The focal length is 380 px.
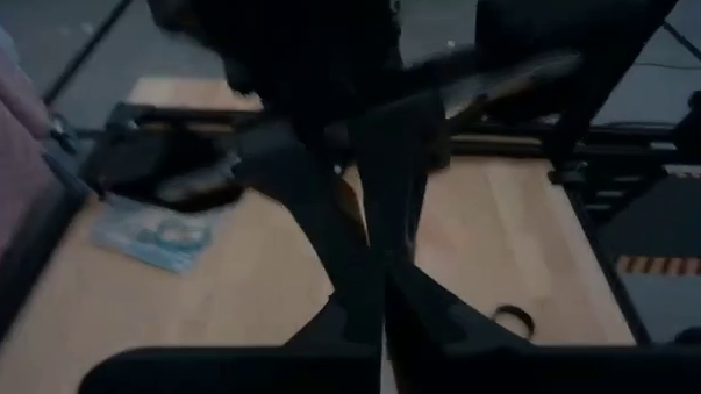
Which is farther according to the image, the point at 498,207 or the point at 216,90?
the point at 216,90

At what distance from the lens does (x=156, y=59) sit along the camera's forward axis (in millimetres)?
2013

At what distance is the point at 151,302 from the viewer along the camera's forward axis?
1.448 feet

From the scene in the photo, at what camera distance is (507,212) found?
0.557 metres

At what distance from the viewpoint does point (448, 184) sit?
58.7cm

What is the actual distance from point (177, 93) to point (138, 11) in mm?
2161

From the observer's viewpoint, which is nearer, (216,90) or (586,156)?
(586,156)

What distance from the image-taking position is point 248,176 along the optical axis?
0.437 feet

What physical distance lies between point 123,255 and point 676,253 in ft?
5.711

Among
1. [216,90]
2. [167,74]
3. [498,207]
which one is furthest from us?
[167,74]

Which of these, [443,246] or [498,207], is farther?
[498,207]

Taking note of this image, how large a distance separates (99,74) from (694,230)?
275.4cm

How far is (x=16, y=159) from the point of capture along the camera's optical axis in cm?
108.0

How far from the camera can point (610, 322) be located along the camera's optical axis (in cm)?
45.3

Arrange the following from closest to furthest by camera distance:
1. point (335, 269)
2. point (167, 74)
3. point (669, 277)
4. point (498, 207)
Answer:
point (335, 269) → point (498, 207) → point (669, 277) → point (167, 74)

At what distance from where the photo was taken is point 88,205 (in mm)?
525

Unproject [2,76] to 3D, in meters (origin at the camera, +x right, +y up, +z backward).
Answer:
(-0.969, 0.337, -1.041)

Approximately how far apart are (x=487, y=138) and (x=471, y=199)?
0.133 m

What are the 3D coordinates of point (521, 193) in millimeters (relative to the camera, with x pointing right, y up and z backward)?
(265, 5, -583)

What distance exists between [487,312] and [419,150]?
38.6 cm

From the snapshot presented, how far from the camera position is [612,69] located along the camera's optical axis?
19.74 inches

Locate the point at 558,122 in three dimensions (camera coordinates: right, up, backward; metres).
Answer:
(0.339, 0.121, -0.610)

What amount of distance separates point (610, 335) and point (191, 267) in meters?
0.519
